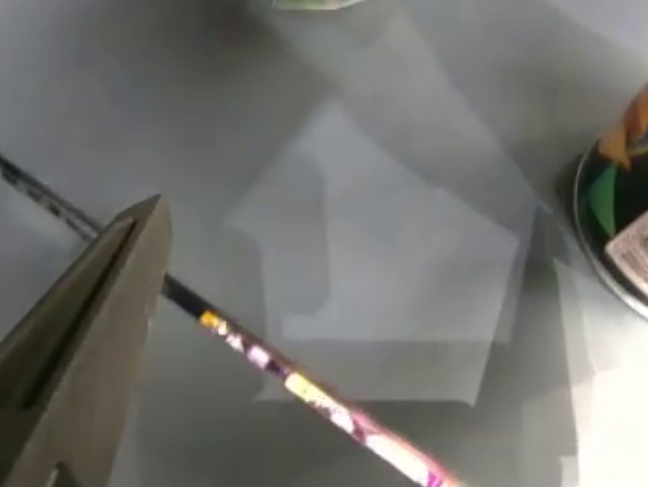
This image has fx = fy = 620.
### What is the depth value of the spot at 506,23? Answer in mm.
approx. 191 mm

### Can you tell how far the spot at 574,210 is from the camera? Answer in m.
approx. 0.169 m

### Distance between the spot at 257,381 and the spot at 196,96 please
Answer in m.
approx. 0.084 m

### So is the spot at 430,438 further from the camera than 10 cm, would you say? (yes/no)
yes

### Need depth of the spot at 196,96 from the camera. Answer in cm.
approx. 18.6 cm

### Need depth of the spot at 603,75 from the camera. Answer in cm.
approx. 18.3 cm

